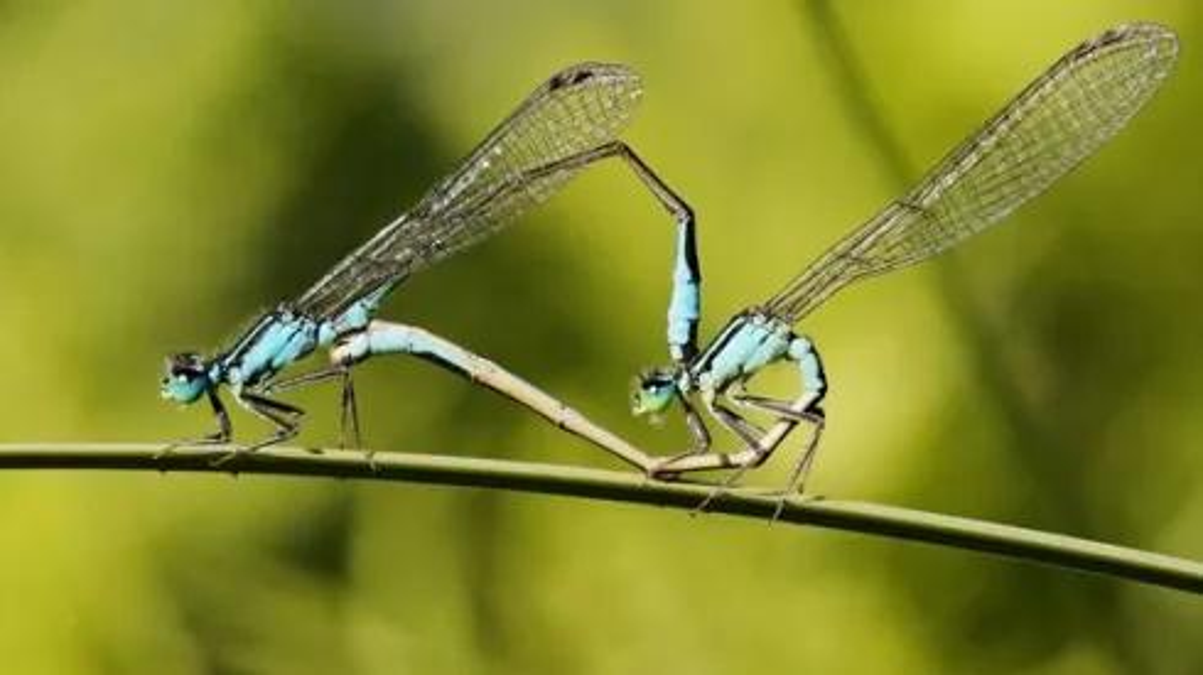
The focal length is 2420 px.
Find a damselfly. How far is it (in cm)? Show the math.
Pixel: (902, 241)
Edge pixels: (656, 467), (1167, 30)
Apparent span = √((1167 - 656)² + (467 - 30)²) = 672 px
True span ≈ 2.9 cm
Distance from the camera = focal length × true span / apparent span = 2420 × 2.9 / 672 = 10.4 cm
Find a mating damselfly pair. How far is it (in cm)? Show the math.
Pixel: (752, 332)
Edge pixels: (163, 384), (1172, 67)
Apparent span = √((1172 - 163)² + (384 - 67)²) = 1058 px
True span ≈ 4.7 cm
Distance from the camera = focal length × true span / apparent span = 2420 × 4.7 / 1058 = 10.8 cm
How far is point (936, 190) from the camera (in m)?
0.108
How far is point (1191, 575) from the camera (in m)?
0.081
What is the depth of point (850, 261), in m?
0.109
